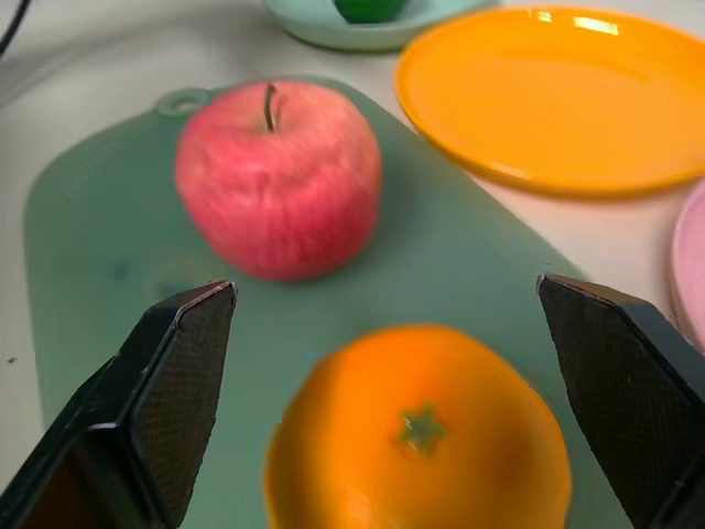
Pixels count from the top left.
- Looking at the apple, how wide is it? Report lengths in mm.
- approximately 73 millimeters
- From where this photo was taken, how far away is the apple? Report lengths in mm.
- approximately 142 millimeters
